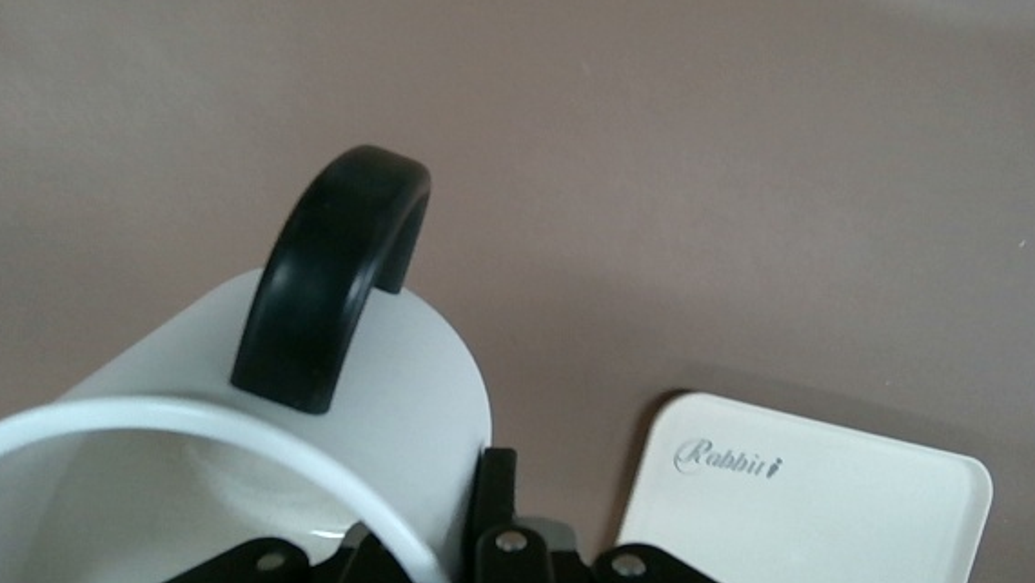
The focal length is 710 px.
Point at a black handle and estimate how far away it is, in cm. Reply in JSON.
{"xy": [347, 240], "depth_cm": 10.5}
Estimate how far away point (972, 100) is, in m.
0.542
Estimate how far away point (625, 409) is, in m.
0.501
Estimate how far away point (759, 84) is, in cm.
50.3
